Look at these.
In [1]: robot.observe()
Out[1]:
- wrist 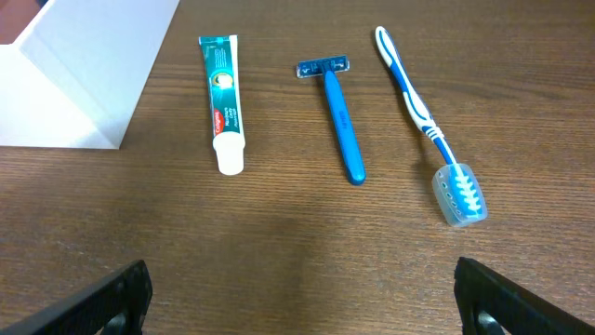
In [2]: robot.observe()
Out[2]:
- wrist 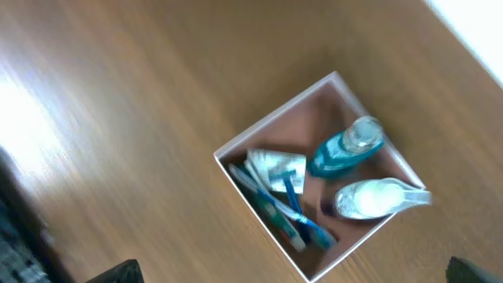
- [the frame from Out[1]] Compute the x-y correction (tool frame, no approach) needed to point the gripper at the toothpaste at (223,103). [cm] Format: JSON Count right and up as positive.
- {"right_cm": -5.3, "up_cm": 2.2}
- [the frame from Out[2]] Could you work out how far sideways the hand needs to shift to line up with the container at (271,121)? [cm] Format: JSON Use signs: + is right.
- {"right_cm": -2.3}
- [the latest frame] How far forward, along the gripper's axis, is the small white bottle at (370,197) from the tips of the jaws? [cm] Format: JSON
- {"value_cm": 22.3}
